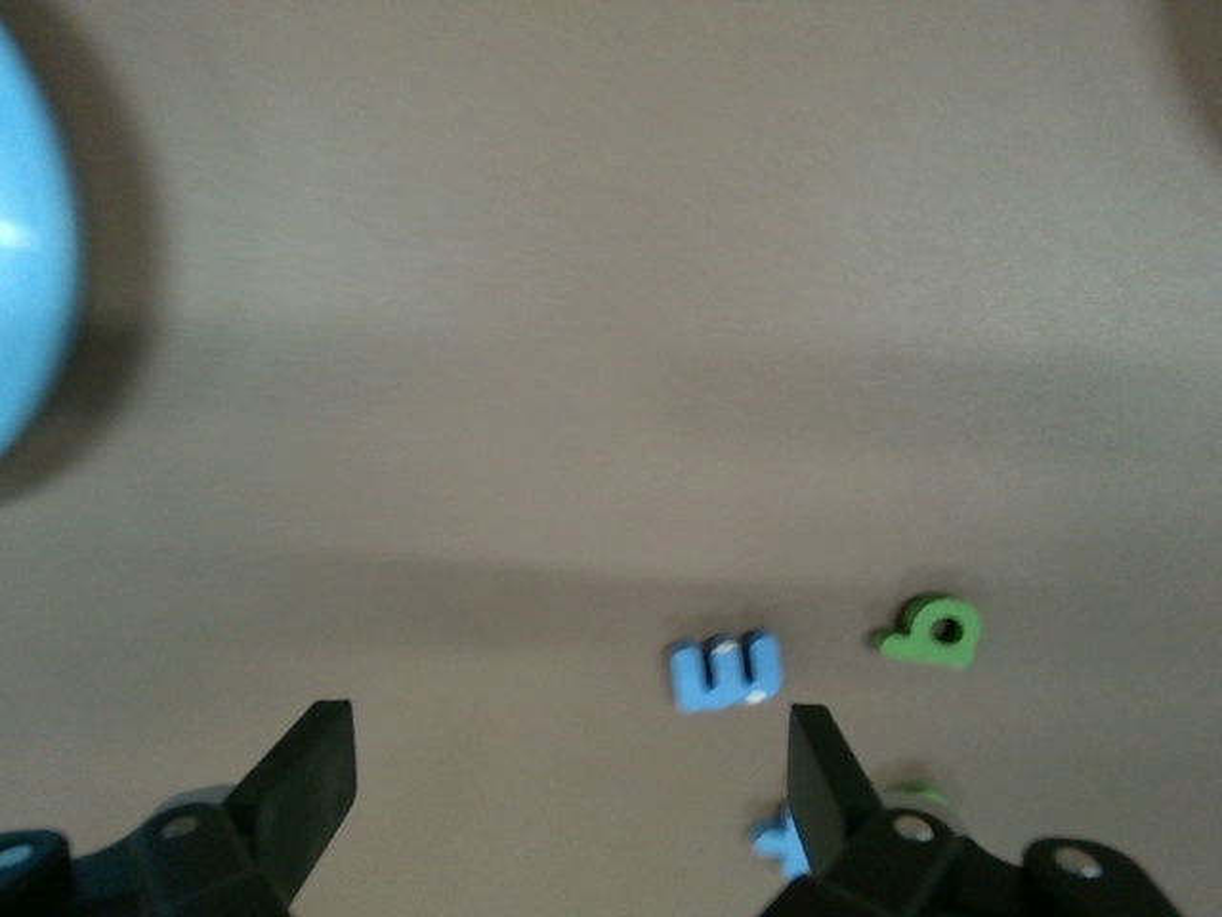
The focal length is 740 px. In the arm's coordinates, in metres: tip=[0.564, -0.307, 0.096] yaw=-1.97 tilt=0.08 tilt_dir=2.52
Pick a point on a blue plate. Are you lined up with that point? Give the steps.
Blue plate: pixel (41, 218)
Going straight down, the gripper lands at: (592, 599)
Gap right in the image ~ -0.158 m
Gap up in the image ~ 0.127 m
Image right, in the arm's axes = (cos(yaw), sin(yaw)) = (cos(-1.97), sin(-1.97)) = (-0.389, -0.921)
Image up, in the arm's axes = (-sin(yaw), cos(yaw)) = (0.921, -0.389)
Move = gap right * image right + gap up * image up = -0.158 * (-0.389, -0.921) + 0.127 * (0.921, -0.389) = (0.178, 0.096) m
New position = tip + move = (0.564, -0.307) + (0.178, 0.096) = (0.742, -0.211) m
Distance to move = sqrt(0.178**2 + 0.096**2) = 0.202 m
Lined up (within 0.02 m)? 0.202 >= 0.02, so no
